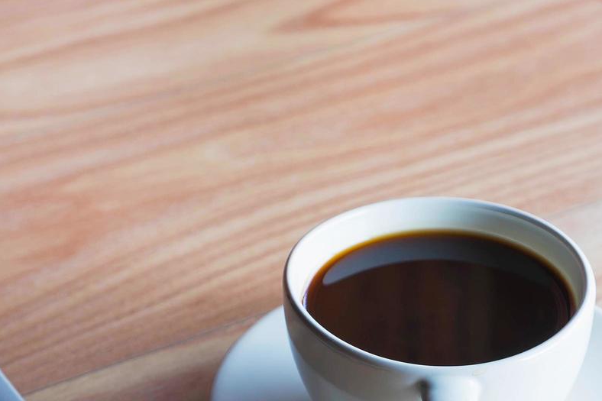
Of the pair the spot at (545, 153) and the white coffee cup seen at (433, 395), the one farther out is the spot at (545, 153).
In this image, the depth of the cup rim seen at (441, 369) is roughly 458 millimeters.
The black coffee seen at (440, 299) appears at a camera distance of 518 millimeters.
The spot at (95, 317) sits 599 millimeters from the camera.
